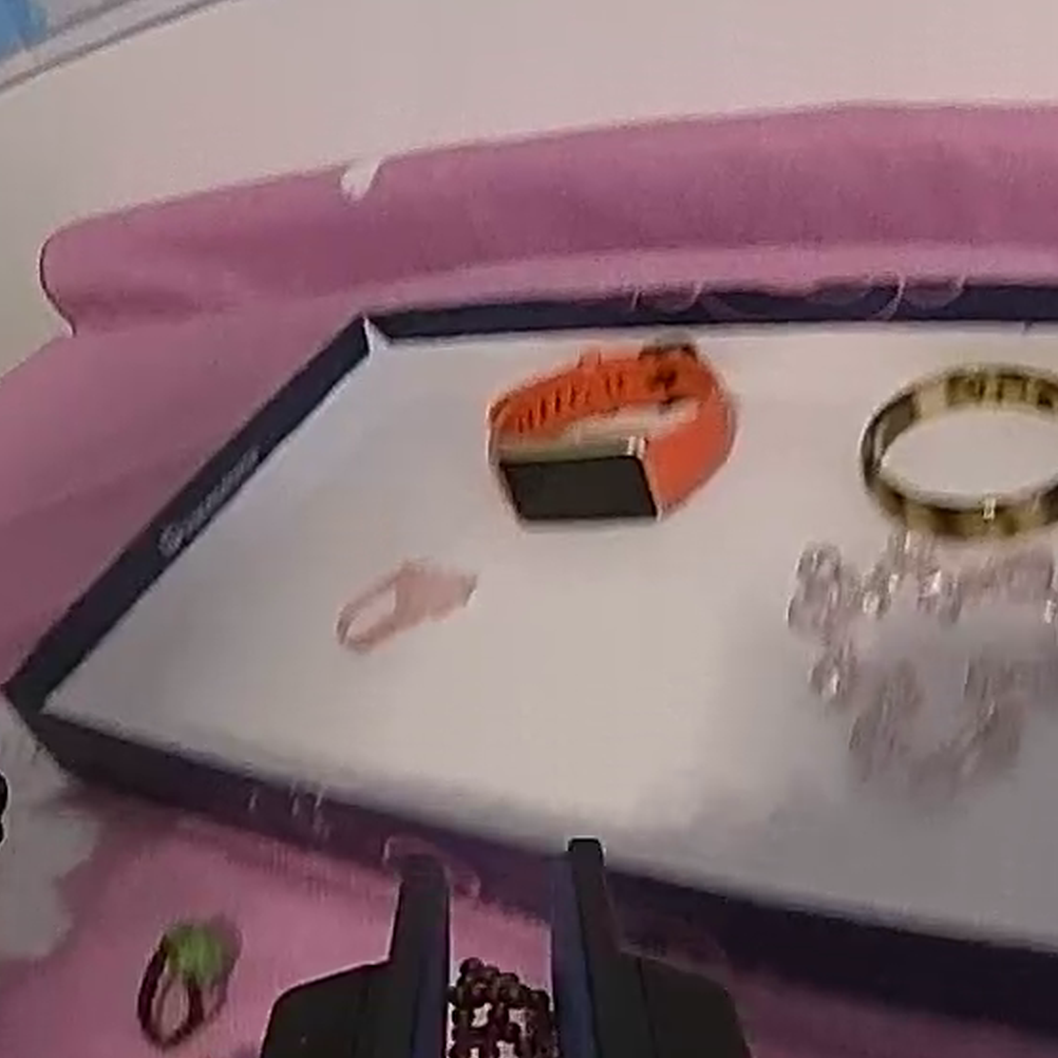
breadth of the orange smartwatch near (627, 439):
0.064 metres
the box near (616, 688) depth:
0.255 metres
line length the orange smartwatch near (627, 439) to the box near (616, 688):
0.066 metres
